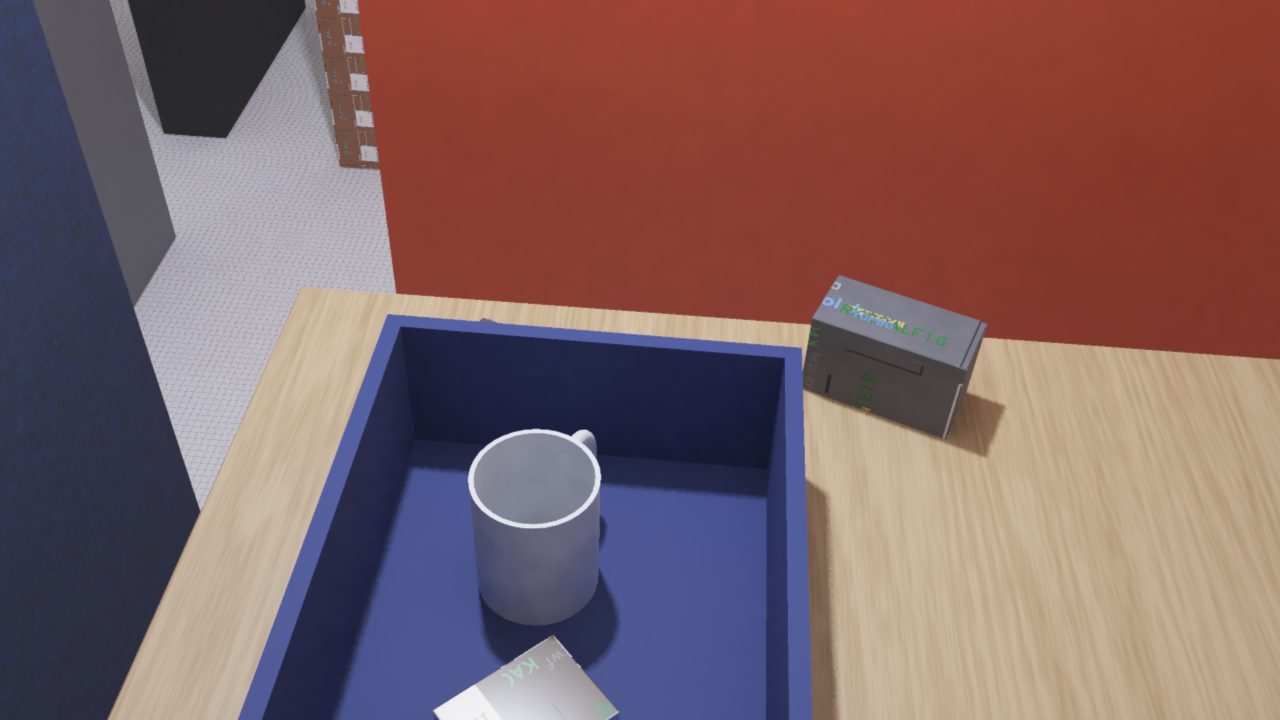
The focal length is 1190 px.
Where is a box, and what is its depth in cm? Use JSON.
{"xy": [891, 355], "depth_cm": 92.9}
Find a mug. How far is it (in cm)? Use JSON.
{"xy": [536, 555], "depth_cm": 75.7}
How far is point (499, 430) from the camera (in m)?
0.92
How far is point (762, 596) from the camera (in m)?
0.83
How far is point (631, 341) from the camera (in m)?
0.85
